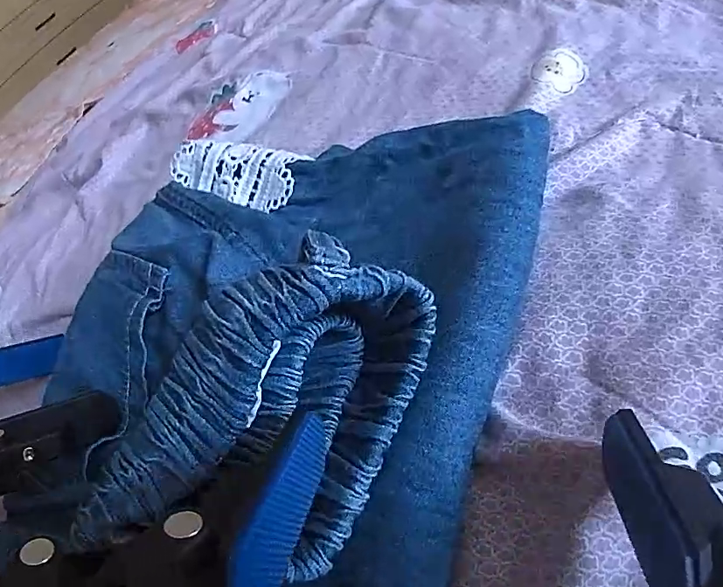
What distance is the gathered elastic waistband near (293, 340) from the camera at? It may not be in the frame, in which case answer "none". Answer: 141 millimeters
